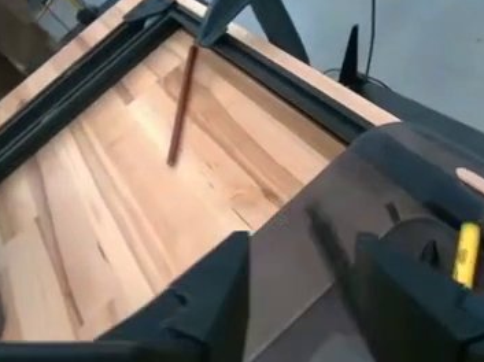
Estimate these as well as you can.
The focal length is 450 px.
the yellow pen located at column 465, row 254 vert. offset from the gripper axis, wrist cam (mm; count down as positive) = 70
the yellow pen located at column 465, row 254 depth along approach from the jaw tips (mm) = 116
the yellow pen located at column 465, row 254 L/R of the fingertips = right
